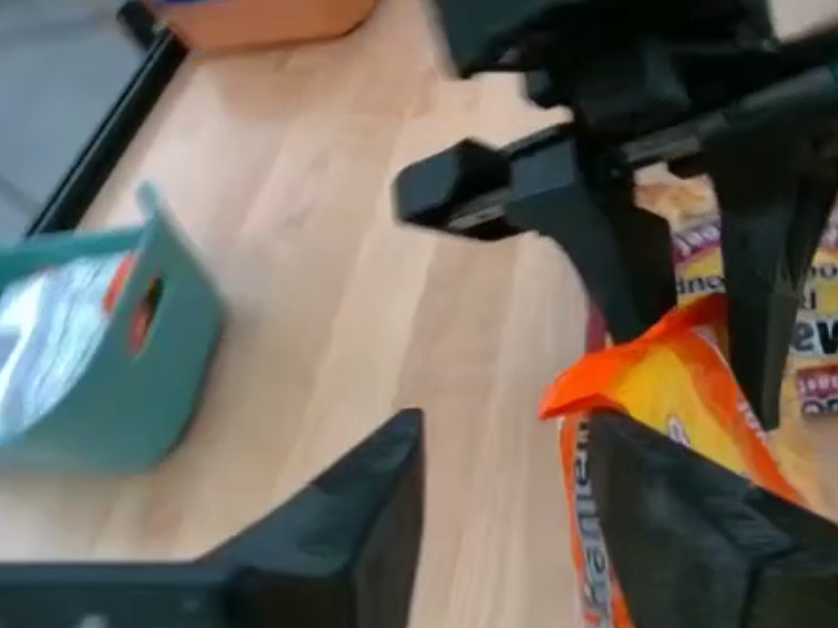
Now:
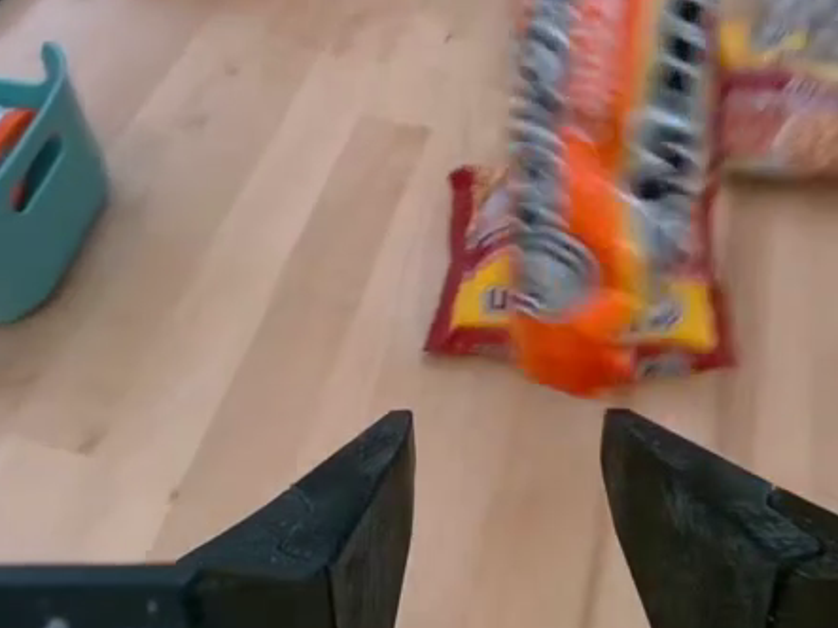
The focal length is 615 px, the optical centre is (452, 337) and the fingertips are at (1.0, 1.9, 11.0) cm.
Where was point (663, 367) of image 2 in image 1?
out of view
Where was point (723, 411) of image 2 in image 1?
out of view
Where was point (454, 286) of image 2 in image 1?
[598, 343]
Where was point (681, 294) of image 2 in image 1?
out of view
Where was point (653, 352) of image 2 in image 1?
out of view
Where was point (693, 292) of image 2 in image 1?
out of view
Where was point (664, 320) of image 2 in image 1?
out of view
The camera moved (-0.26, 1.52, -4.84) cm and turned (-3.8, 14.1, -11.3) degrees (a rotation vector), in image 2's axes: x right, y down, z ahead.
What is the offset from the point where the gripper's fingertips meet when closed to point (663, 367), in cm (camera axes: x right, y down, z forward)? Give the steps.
Match in image 1: out of view, so can't triangulate
Depth by eye ≈ 30.0 cm
Right of the camera = (x − centre x) × depth / focal length = (663 − 452) × 30.0 / 615 = 10.3 cm
Down from the camera = (y − centre y) × depth / focal length = (367 − 337) × 30.0 / 615 = 1.5 cm
From the fingertips = (right, down, depth) − fingertips = (10.3, 1.5, 30.0) − (1.0, 1.9, 11.0) = (9.3, -0.4, 19.0) cm
Would the fingertips close on that exact spot? no
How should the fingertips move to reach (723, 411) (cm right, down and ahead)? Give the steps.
Match in image 1: out of view, so can't triangulate
Depth by eye ≈ 29.7 cm
Right of the camera = (x − centre x) × depth / focal length = (723 − 452) × 29.7 / 615 = 13.1 cm
Down from the camera = (y − centre y) × depth / focal length = (411 − 337) × 29.7 / 615 = 3.6 cm
From the fingertips = (right, down, depth) − fingertips = (13.1, 3.6, 29.7) − (1.0, 1.9, 11.0) = (12.1, 1.7, 18.7) cm
Would the fingertips close on that exact spot? no
